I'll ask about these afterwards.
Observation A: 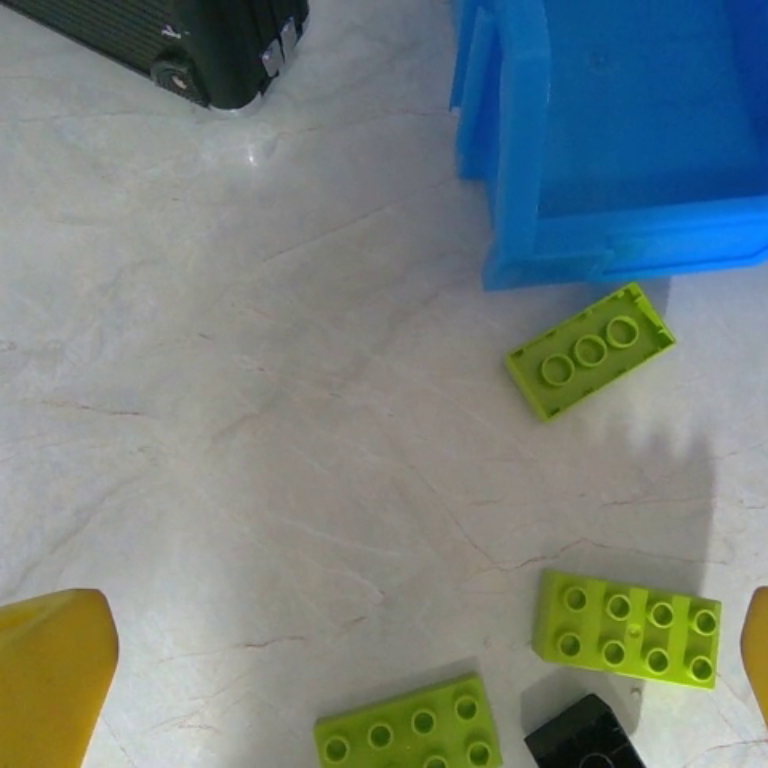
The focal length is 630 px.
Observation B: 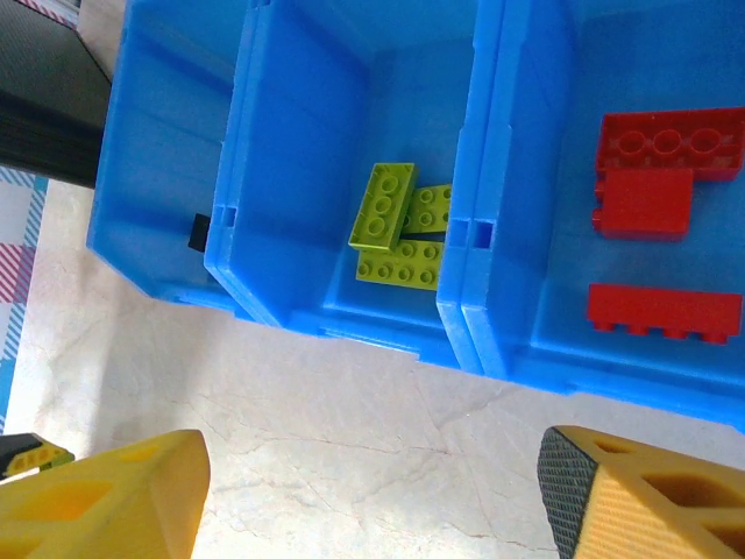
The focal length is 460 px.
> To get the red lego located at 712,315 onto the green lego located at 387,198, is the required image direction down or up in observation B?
up
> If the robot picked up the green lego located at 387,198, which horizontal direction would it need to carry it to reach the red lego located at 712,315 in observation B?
right
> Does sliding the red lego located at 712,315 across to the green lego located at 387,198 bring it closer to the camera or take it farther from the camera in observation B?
farther
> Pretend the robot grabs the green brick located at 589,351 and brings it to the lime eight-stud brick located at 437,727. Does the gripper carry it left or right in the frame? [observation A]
left
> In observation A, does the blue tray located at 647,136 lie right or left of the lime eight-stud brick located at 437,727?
right
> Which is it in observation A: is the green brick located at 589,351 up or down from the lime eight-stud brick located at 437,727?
up
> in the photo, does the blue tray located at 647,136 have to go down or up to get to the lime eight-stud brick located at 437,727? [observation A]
down
